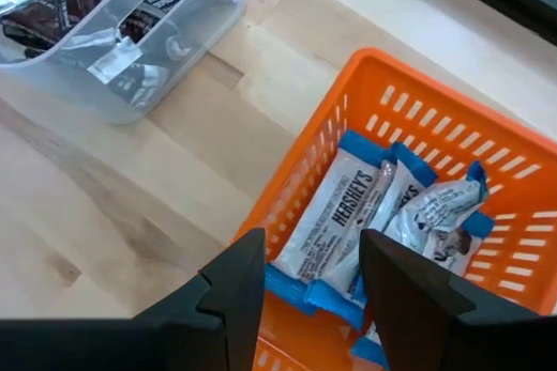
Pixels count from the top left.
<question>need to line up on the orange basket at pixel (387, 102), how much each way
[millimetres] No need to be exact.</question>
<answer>36 right / 36 up</answer>
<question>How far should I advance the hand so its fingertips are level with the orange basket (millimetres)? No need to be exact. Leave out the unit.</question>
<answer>74</answer>
